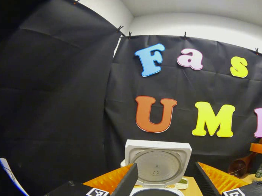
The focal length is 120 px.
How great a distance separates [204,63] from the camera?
0.811 meters

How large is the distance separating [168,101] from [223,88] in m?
0.455

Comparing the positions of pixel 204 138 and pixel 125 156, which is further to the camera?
pixel 204 138

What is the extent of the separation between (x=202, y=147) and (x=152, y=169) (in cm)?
57.0

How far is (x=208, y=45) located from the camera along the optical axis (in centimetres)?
80.9

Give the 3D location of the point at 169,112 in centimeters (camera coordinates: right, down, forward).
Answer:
(27.3, 11.8, 82.9)

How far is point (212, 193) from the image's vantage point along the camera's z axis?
0.051 m

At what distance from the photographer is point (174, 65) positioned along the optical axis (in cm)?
89.1

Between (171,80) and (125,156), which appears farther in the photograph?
(171,80)

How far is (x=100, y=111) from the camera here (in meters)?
0.915

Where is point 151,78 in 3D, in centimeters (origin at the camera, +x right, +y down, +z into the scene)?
(15.1, -17.9, 93.6)

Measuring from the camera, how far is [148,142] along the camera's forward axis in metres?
0.361

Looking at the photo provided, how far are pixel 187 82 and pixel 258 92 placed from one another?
2.071ft

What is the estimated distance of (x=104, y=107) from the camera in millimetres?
960

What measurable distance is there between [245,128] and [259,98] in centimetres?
32.2

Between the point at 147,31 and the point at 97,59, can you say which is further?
the point at 147,31

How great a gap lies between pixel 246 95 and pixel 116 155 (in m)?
1.205

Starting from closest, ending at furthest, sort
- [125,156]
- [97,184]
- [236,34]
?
1. [97,184]
2. [125,156]
3. [236,34]

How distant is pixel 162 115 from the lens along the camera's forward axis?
2.761ft

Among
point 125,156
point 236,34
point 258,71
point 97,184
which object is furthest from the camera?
point 236,34

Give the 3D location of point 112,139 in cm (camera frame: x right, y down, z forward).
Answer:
(-16.3, 36.2, 92.1)

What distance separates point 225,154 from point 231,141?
131 mm

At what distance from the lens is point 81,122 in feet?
2.524
